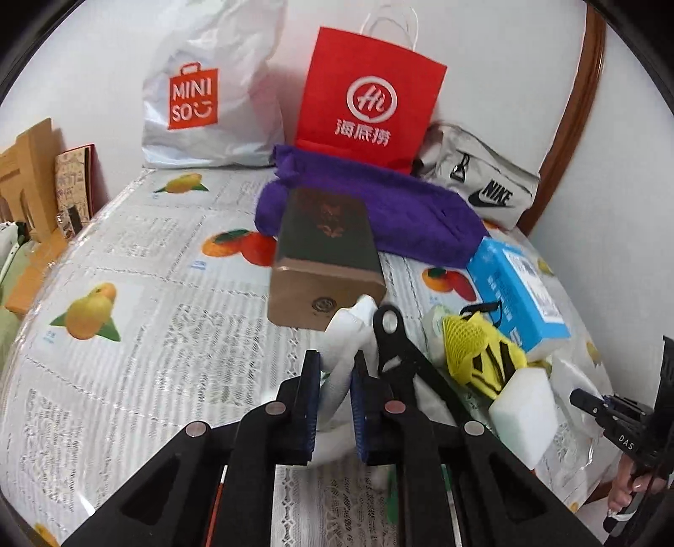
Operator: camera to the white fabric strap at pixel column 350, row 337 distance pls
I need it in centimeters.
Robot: 12.3
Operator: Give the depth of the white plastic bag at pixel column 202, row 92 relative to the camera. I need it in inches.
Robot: 9.5
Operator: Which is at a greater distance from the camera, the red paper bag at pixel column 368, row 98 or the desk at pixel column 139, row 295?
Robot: red paper bag
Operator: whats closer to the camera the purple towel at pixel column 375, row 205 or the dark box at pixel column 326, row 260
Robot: dark box
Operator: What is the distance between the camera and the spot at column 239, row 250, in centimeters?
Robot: 24.8
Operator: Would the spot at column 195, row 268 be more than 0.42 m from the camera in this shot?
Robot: Nope
